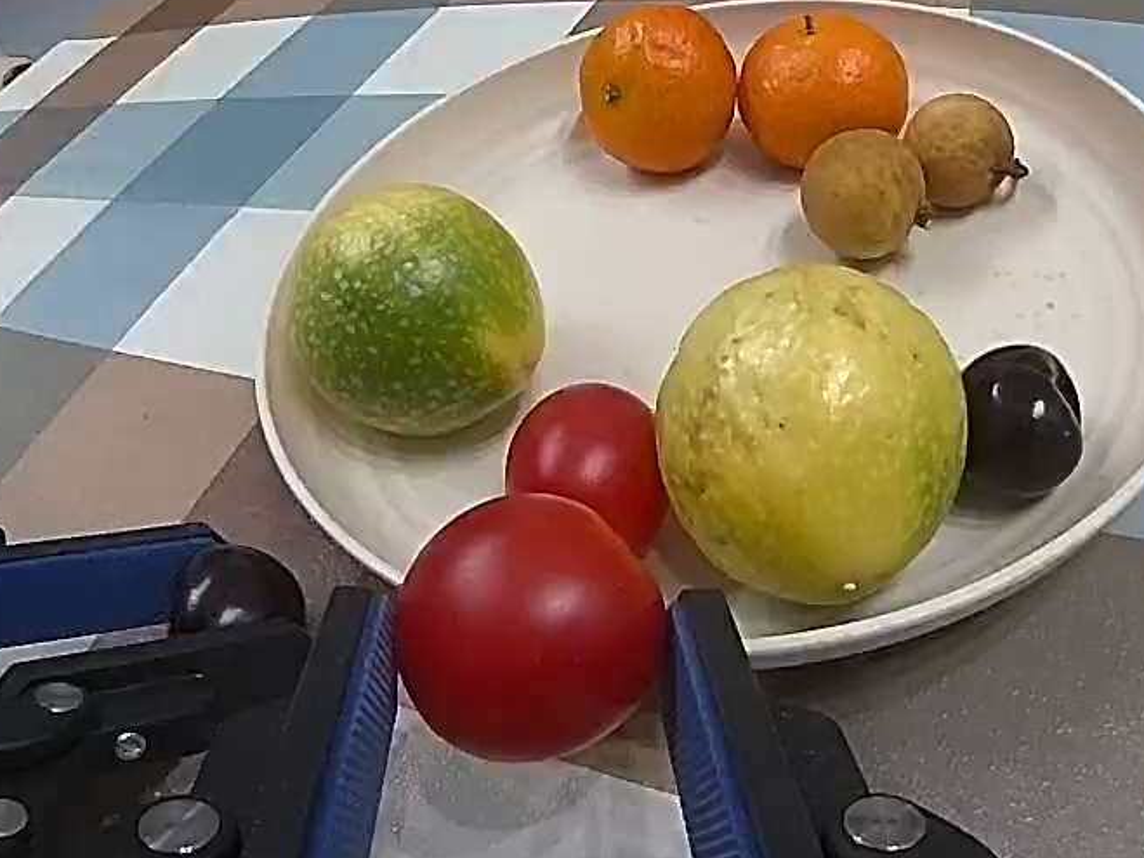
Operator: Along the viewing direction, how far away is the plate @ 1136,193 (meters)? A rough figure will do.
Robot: Roughly 0.22 meters from the viewpoint.
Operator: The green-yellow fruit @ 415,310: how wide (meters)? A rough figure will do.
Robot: 0.06 meters, roughly.
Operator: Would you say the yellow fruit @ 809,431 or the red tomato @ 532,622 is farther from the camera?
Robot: My answer is the yellow fruit.
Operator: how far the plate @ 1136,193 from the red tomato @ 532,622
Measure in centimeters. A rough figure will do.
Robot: About 19 centimeters, straight-line.
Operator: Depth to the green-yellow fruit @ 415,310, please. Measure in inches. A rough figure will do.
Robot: Close to 8 inches.
